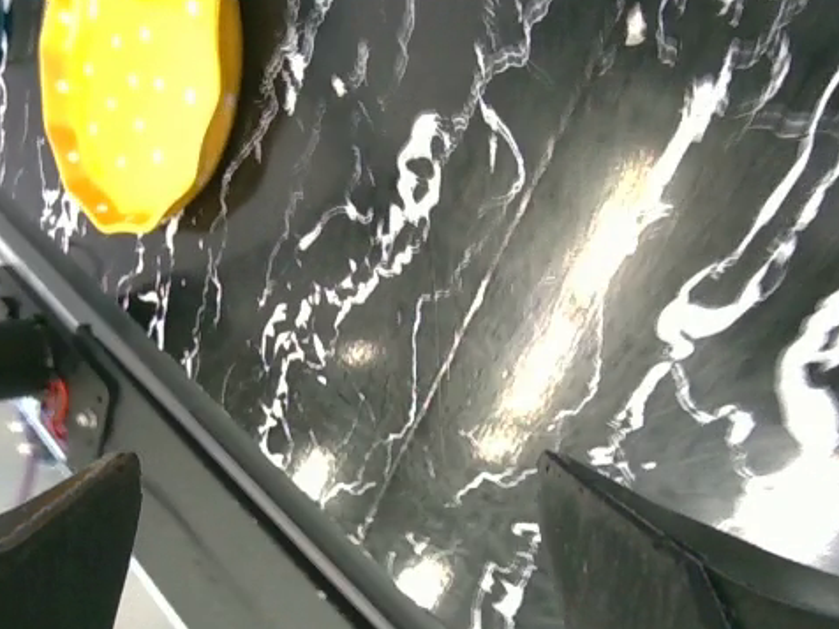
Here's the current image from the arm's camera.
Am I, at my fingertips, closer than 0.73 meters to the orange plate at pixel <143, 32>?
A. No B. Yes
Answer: B
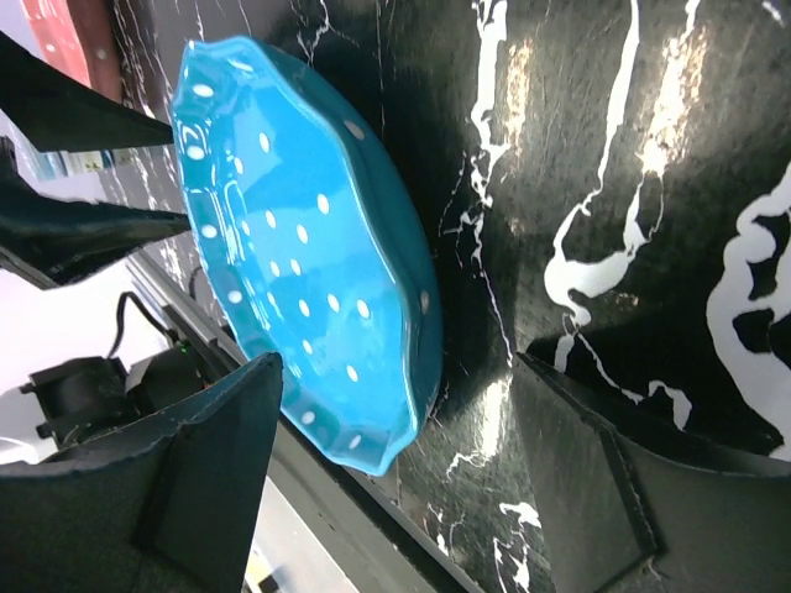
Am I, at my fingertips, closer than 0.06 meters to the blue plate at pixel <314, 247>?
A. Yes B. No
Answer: B
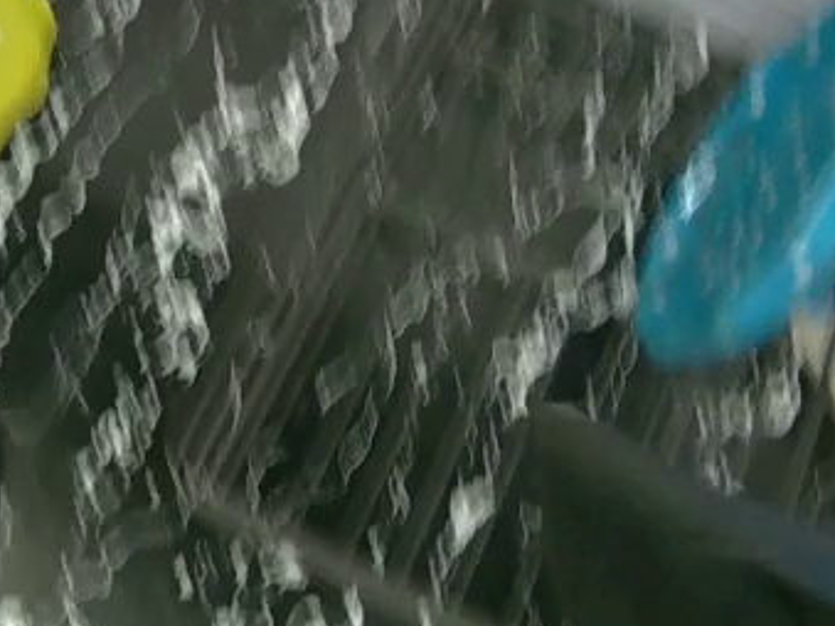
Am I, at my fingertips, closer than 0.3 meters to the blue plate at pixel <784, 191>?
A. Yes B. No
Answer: B
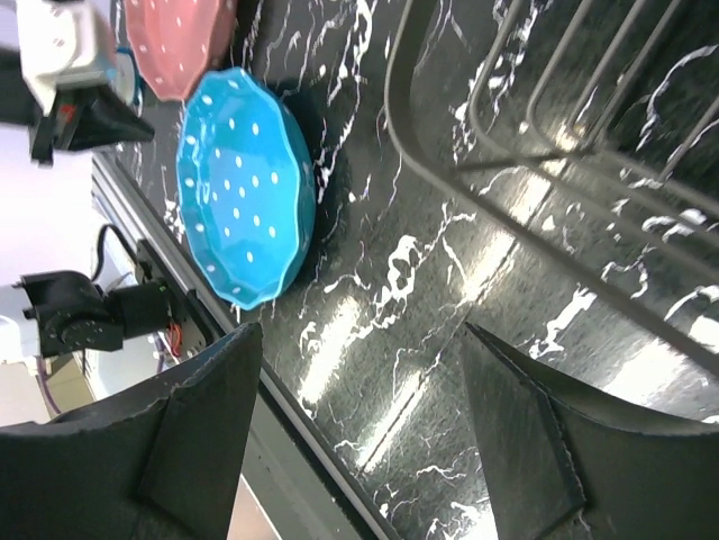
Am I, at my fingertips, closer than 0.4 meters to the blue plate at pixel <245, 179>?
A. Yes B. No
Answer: A
